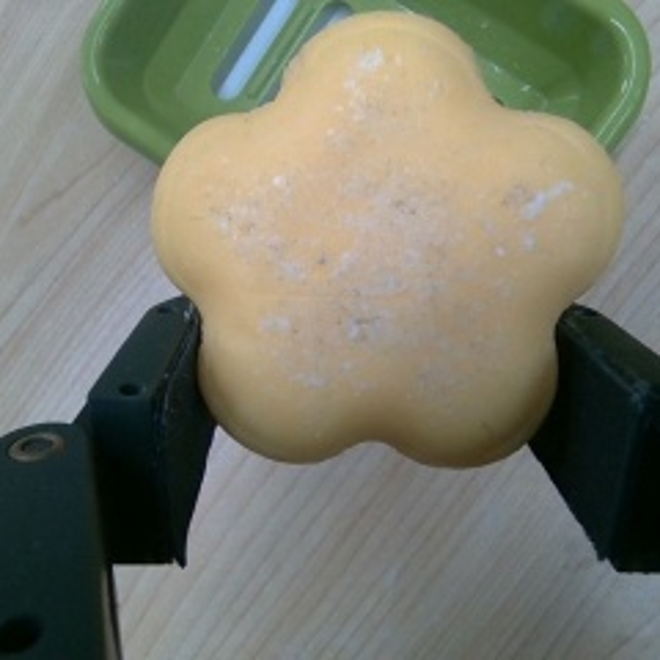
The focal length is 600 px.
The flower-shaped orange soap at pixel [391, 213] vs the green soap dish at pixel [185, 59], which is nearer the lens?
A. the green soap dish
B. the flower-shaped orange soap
B. the flower-shaped orange soap
